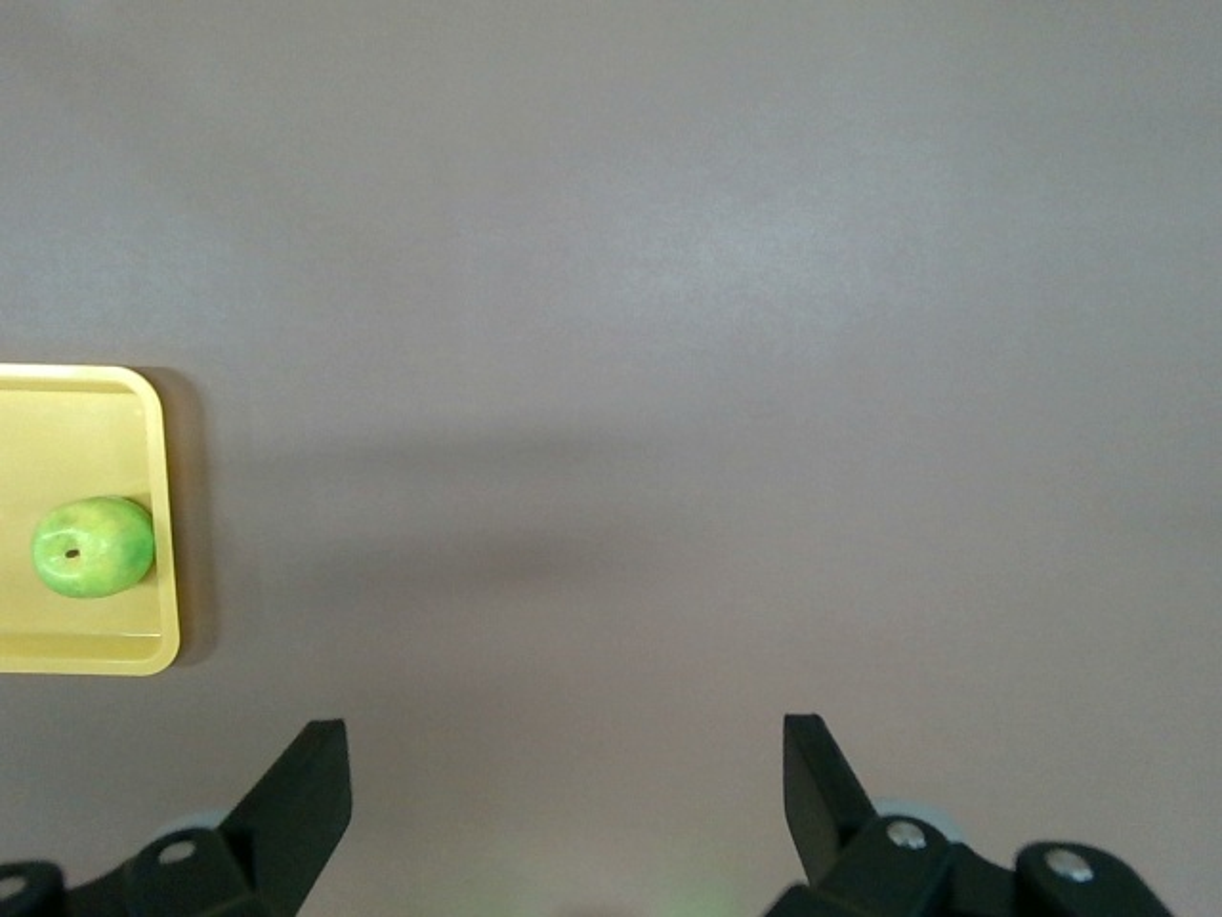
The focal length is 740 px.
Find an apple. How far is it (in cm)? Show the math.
Position in the image: (90, 545)
Edge pixels: (92, 497), (92, 597)
Size in pixels = 597 − 497 = 100 px
Physical size ≈ 7.8 cm
Depth = focal length × physical size ÷ size in pixels = 740 × 7.8 ÷ 100 = 57.7 cm
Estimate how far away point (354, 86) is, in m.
0.57
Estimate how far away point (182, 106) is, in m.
0.58
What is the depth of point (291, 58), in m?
0.57
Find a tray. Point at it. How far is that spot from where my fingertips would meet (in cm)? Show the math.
Where the fingertips would meet: pixel (567, 730), depth ≈ 16.4 cm
Tray: pixel (83, 434), depth ≈ 61.9 cm
Forward = object depth − fingertip depth = 61.9 − 16.4 = 45.5 cm
Right of the fingertips ≈ -44.0 cm
Down from the fingertips ≈ -8.3 cm
Distance = √(forward² + right² + down²) = √(45.5² + (-44.0)² + (-8.3)²) = 63.8 cm
